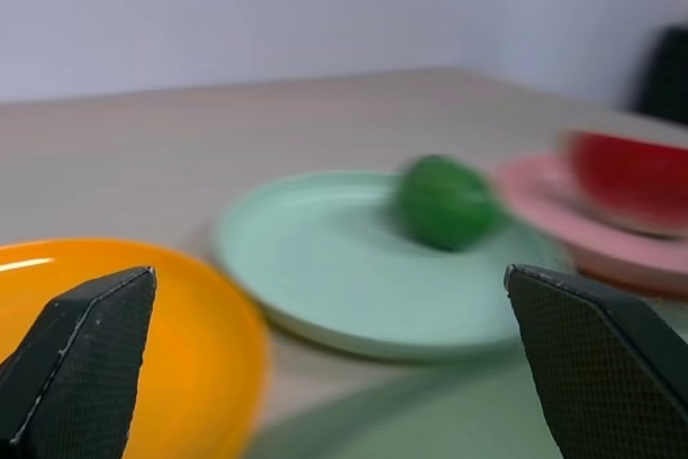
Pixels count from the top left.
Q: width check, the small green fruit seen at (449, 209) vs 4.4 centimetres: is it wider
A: yes
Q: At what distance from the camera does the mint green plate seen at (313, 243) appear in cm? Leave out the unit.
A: 33.8
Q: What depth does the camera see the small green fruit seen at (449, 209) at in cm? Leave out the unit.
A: 31.2
